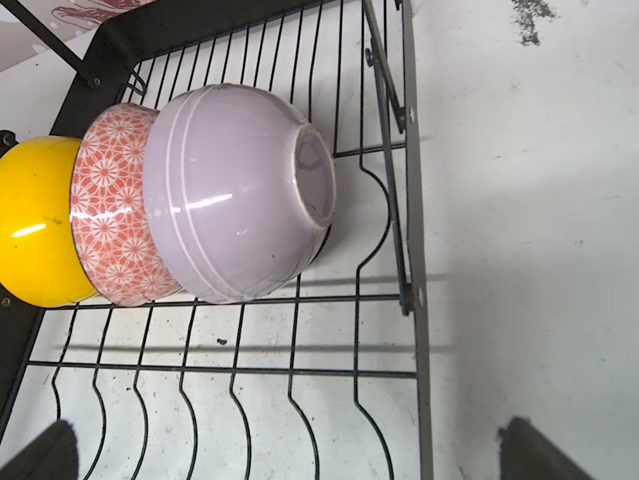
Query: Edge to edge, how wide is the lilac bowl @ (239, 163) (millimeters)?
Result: 95 millimeters
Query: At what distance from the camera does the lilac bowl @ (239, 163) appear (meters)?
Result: 0.190 meters
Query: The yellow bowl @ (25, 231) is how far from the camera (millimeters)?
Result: 245 millimeters
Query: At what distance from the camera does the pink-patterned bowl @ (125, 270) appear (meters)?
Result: 0.223 meters
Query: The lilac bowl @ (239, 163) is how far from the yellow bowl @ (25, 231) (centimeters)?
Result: 14.5 centimeters
